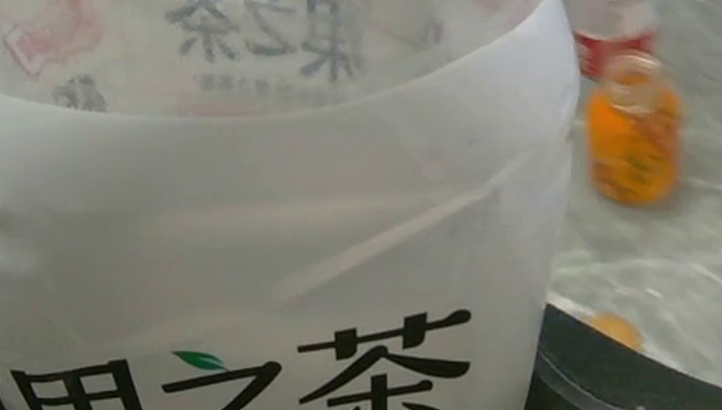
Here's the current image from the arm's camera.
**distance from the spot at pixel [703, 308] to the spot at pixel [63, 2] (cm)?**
53.6 centimetres

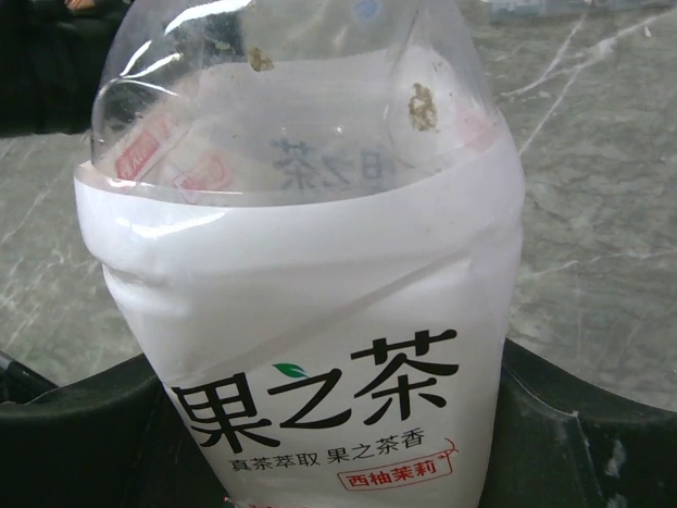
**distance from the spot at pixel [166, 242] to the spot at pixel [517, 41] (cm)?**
39.4 centimetres

